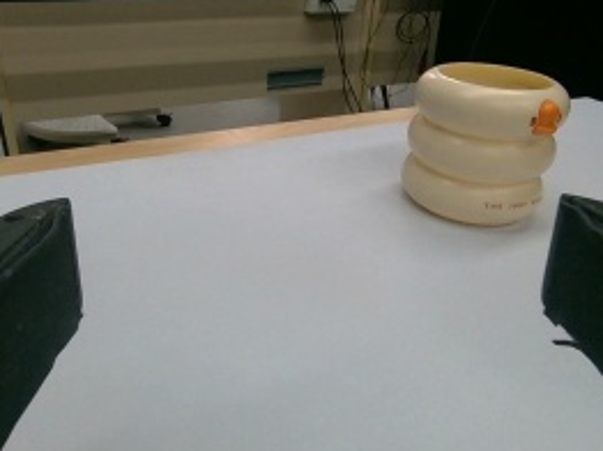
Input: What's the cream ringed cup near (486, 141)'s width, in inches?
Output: 3.9 inches
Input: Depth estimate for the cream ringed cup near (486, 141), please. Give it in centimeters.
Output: 33.0 centimeters
